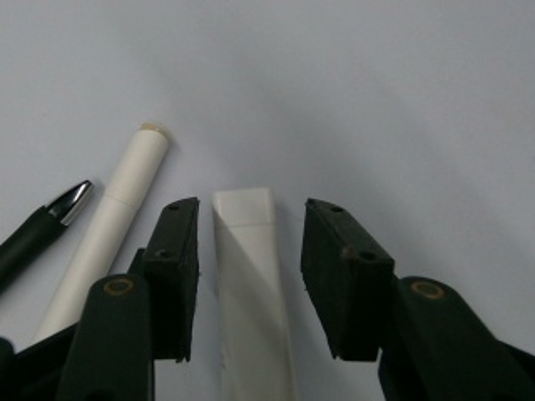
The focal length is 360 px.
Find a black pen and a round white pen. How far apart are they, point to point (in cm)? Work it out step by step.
Black pen: at (4, 269), depth ~ 11.7 cm
Round white pen: at (106, 226), depth ~ 12.0 cm
Offset across the image ~ 3.5 cm
Depth offset = 12.0 - 11.7 = 0.3 cm
Total distance = sqrt(offset across the image**2 + depth offset**2) = sqrt(3.5**2 + 0.3**2) = 3.5 cm
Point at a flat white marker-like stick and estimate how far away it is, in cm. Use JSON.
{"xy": [246, 284], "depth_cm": 9.3}
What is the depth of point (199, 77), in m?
0.14
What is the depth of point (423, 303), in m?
0.06
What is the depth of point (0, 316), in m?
0.12
